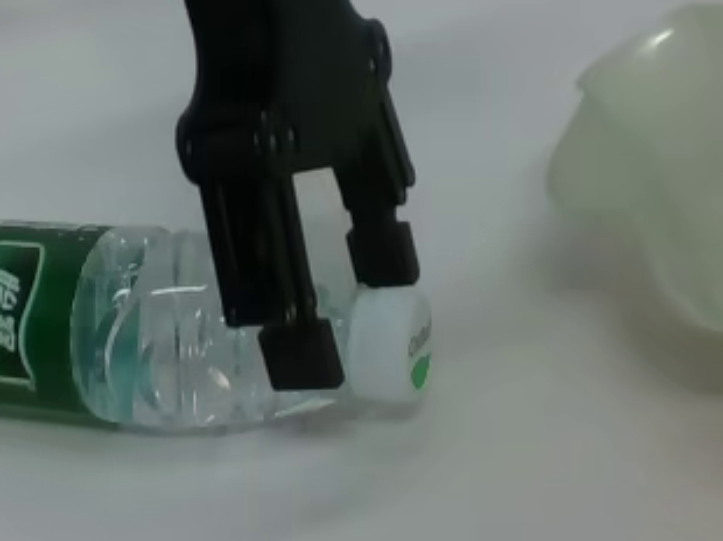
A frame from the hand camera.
Distance from camera: which is greater, the fruit plate @ column 712, row 255 or the white cap @ column 390, row 348?
=> The fruit plate
Which lies at the greater depth: the point at column 45, row 17 or the point at column 455, row 57?
=> The point at column 45, row 17
Checking: how far is the point at column 255, row 320 from my camera right now in mm?
=> 332 millimetres
